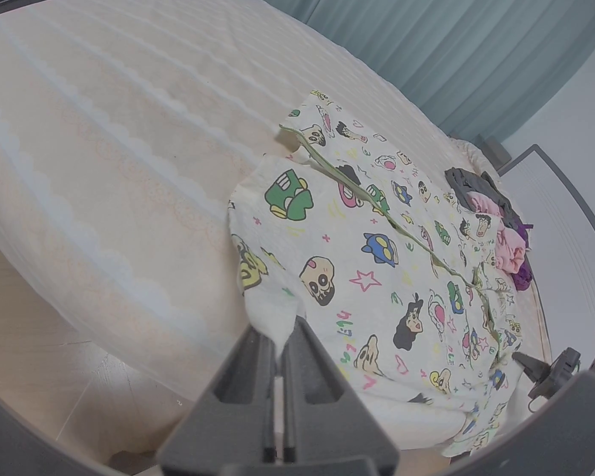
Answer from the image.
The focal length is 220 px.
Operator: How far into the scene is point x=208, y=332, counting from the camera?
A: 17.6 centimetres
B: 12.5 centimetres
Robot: B
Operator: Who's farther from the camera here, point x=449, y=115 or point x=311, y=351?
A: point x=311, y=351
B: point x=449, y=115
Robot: B
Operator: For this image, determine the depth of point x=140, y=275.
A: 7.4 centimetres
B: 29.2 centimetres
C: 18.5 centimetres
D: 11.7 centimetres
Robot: D
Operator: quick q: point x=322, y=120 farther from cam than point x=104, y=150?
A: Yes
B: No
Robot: A
